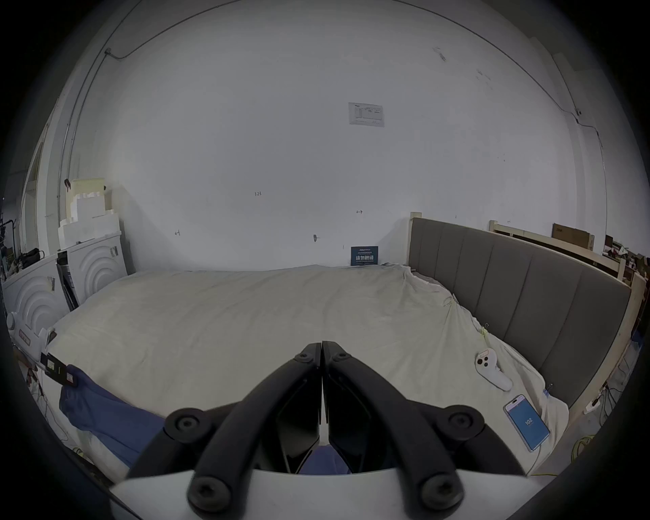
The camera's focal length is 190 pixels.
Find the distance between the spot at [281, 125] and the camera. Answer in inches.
37.8 in
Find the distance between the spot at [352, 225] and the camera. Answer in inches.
45.7 in
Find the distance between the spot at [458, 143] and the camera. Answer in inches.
40.0 in
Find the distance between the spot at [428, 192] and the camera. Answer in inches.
44.0 in
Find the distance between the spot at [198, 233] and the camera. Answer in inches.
43.8 in
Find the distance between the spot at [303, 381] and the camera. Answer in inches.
2.7 in
